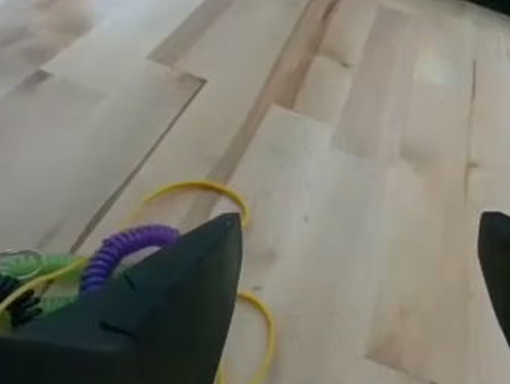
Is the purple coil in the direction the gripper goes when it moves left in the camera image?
yes

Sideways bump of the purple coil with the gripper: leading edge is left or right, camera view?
left

